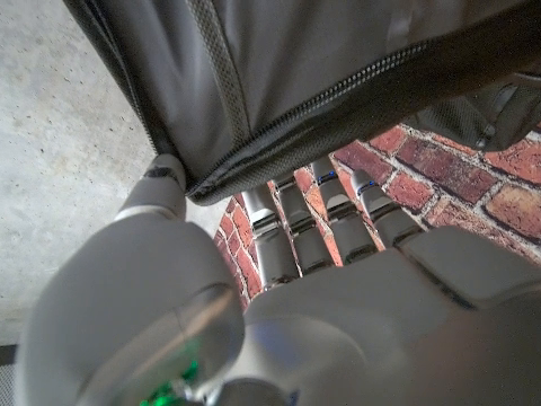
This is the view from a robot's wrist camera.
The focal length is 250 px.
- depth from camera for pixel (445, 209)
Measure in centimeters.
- 44.1 cm
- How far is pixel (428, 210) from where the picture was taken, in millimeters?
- 462 mm
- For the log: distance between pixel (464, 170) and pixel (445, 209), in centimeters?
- 7.3 cm
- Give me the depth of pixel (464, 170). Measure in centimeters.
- 43.8 cm
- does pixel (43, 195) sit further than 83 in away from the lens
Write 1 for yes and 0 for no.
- 0
